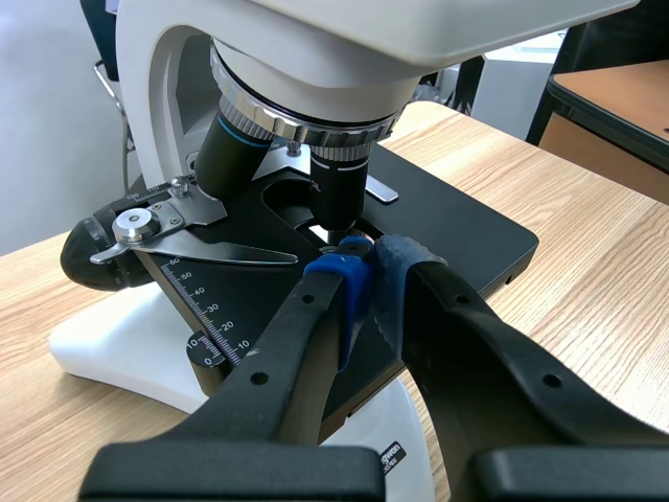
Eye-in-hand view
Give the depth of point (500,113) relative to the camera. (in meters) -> 1.756 m.
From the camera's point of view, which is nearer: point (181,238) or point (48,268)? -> Point (181,238).
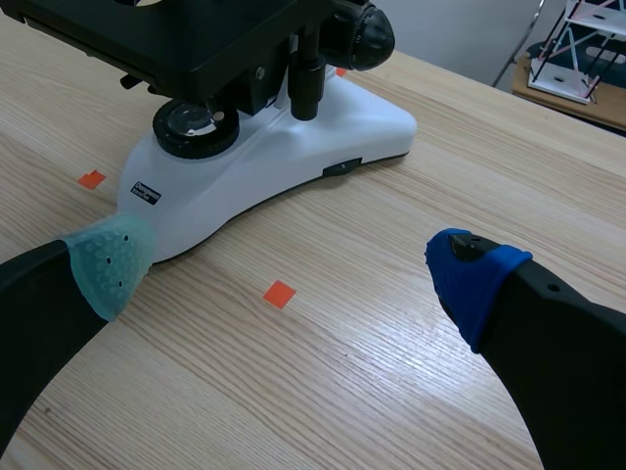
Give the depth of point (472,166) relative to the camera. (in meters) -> 0.409 m.
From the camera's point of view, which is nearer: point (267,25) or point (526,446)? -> Point (267,25).
